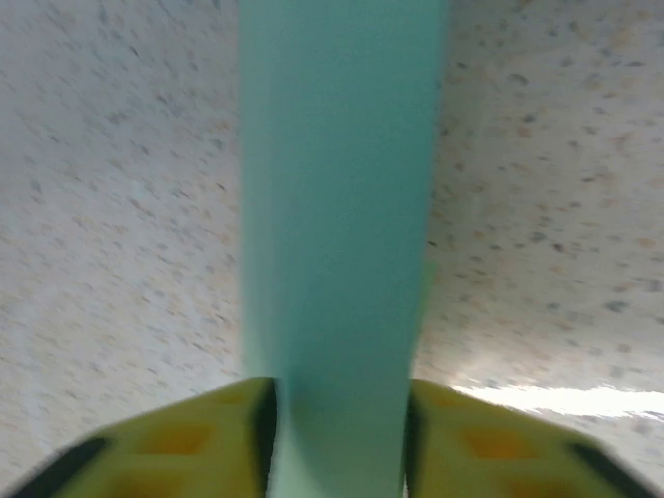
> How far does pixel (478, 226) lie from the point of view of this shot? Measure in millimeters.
Approximately 116mm
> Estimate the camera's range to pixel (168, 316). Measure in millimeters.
Approximately 170mm
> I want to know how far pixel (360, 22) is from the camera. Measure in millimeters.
Approximately 114mm
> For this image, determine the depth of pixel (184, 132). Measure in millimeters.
Approximately 151mm
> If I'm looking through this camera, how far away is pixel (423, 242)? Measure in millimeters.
Approximately 123mm
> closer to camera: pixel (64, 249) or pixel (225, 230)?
Pixel (225, 230)
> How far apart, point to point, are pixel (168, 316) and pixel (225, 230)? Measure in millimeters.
Approximately 50mm
